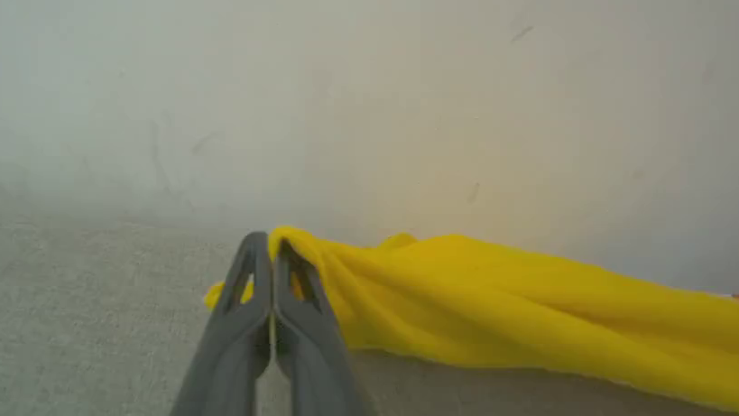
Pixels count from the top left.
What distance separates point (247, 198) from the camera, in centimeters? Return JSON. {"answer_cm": 39.2}
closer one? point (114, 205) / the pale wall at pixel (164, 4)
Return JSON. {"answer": "pale wall at pixel (164, 4)"}
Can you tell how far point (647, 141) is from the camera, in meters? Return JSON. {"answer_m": 0.379}
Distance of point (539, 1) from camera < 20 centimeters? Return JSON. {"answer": false}
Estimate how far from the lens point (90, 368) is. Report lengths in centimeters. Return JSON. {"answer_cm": 16.9}
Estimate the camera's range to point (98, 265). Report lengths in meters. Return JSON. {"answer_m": 0.216}
